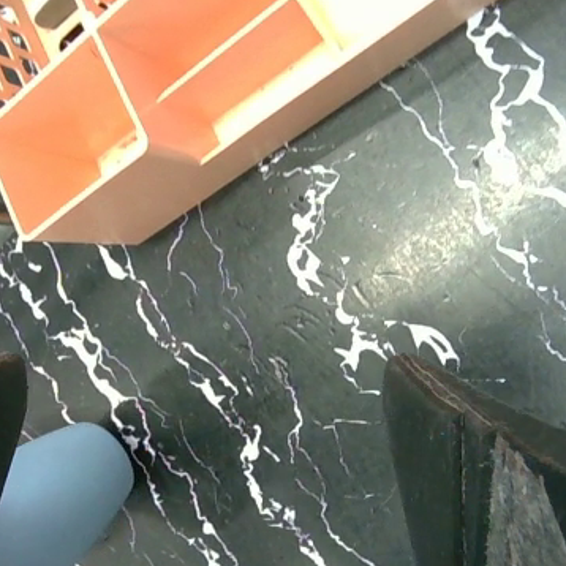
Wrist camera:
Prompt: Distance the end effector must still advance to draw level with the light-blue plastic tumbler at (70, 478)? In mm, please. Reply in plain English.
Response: I'd say 52 mm.

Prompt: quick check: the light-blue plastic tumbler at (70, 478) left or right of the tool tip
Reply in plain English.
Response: I'm going with left.

